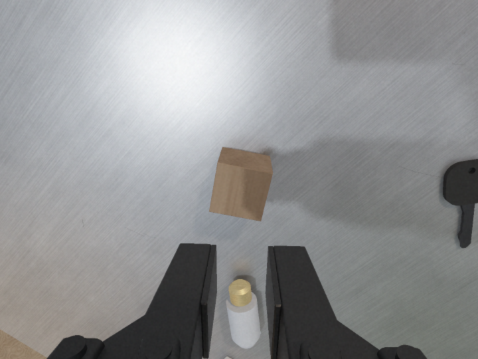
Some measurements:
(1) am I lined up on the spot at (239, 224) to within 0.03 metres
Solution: no
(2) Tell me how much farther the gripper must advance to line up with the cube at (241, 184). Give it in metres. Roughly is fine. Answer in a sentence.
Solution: The gripper's remaining advance to be level with the cube at (241, 184) is 0.07 metres.
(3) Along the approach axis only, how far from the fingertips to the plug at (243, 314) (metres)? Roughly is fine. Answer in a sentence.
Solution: Ignoring sideways offset, the plug at (243, 314) is ahead of the fingertips along the tool axis by 0.08 metres.
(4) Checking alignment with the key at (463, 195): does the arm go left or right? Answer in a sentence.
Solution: In the photo, the key at (463, 195) is found to the right of the gripper.
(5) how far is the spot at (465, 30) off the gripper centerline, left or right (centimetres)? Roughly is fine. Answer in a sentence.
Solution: Compared with the fingertips, the spot at (465, 30) sits off to the side by 11 centimetres to the right.
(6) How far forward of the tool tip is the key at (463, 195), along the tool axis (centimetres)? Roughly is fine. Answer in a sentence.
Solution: Along where the gripper points, the separation between its tips and the key at (463, 195) is 10 centimetres.
